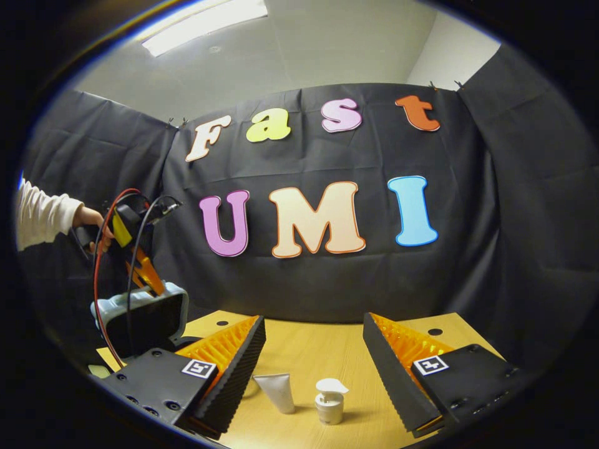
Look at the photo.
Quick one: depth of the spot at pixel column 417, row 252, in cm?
64.0 cm
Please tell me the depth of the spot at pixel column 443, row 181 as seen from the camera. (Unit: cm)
63.8 cm
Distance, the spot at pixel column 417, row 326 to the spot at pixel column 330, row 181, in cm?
74.6 cm
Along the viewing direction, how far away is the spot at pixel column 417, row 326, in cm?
56.4 cm
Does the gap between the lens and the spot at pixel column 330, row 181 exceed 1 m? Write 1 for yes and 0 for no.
0
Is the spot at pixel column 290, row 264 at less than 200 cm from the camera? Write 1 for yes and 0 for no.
1
